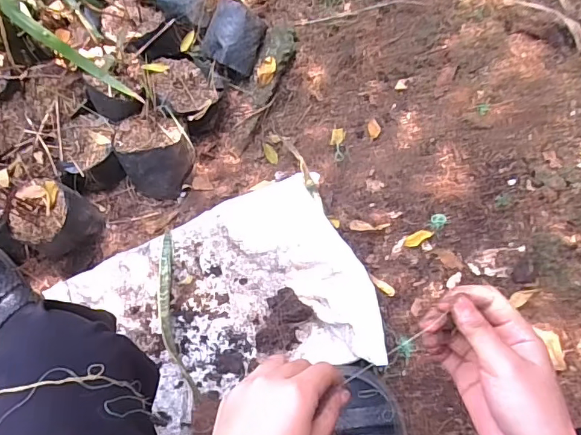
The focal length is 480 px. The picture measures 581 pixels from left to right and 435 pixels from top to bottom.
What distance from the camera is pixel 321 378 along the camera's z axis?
316 millimetres

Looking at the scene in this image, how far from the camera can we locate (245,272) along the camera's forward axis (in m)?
0.805

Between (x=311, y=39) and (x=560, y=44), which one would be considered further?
(x=311, y=39)

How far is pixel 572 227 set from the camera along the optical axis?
0.699m

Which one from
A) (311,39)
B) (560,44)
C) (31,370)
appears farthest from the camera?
(311,39)

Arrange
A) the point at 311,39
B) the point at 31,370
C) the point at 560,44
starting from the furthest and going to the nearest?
the point at 311,39 → the point at 560,44 → the point at 31,370

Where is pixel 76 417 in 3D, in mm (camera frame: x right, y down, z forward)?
(-142, 133, 299)

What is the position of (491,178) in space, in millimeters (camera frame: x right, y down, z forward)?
(292, -57, 754)

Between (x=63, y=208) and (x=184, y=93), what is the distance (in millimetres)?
267

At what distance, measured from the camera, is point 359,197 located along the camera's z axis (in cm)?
82.2

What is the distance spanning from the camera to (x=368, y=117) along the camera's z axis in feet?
2.751

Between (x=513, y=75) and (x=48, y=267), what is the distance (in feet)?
2.613

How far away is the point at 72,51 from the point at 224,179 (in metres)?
0.319

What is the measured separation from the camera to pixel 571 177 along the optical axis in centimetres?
70.3

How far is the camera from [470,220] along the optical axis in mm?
752

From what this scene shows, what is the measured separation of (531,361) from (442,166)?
0.488 m

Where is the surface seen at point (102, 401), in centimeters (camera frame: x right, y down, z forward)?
(-13.0, 12.7, 31.2)

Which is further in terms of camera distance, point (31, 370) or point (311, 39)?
point (311, 39)

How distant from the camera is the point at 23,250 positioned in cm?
75.6

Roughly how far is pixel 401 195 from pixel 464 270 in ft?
0.490

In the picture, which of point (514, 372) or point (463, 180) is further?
point (463, 180)

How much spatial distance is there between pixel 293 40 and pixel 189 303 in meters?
0.485

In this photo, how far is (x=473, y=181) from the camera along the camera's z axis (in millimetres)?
760
